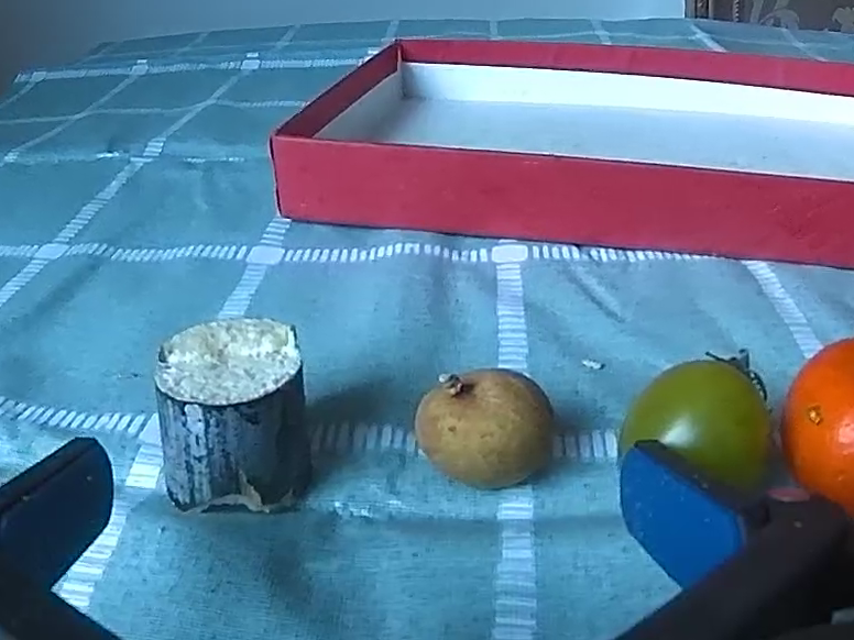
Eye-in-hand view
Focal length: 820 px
If I poke the dark sugarcane stub on its right side, will it slide toward the centre of the photo? No.
Would the claim 'the small brown fruit at <485, 429> sits to the left of the green tomato at <697, 429> from the camera's view' be a mistake? No.
If the camera had to face the dark sugarcane stub squarely, which way would it rotate, left or right? Left.
